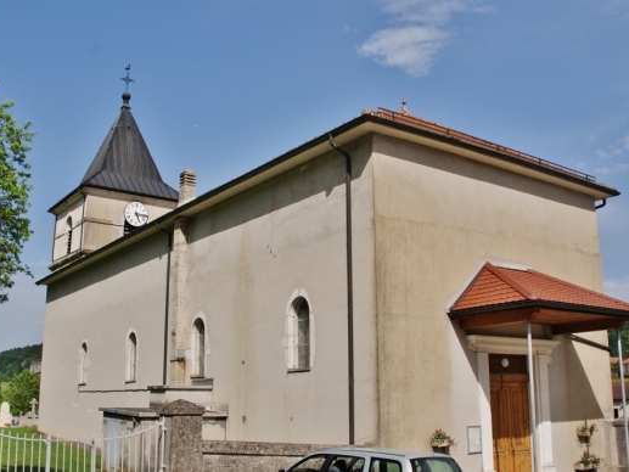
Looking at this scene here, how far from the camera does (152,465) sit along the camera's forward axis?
46.6ft

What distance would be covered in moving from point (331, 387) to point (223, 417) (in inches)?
170

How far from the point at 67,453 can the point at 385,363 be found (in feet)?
46.2

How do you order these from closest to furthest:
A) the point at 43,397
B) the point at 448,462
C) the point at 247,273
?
the point at 448,462, the point at 247,273, the point at 43,397

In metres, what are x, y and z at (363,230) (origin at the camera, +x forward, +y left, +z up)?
(12.99, -0.92, 0.10)

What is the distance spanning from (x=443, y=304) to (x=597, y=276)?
600 centimetres

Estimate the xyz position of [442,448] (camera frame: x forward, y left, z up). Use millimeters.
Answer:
(12424, -2297, -3817)

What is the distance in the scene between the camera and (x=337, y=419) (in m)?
13.1

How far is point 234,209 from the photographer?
17483 mm

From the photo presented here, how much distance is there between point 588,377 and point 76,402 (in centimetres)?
1887

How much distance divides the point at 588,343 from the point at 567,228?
10.4 ft

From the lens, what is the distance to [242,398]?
16.1 m

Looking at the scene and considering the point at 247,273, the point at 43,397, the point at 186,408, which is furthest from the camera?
the point at 43,397

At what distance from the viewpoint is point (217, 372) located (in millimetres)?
17295

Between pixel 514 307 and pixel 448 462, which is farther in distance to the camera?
pixel 514 307

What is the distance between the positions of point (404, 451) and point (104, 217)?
78.3 ft

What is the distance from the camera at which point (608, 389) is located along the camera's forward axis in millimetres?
16538

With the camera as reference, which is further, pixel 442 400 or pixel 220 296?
pixel 220 296

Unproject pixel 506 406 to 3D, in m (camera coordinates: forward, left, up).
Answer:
(14.15, -3.94, -3.50)

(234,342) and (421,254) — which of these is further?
(234,342)

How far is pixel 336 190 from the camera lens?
14.0 meters

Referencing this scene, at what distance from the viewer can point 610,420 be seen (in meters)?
15.7

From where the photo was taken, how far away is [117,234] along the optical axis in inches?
1192
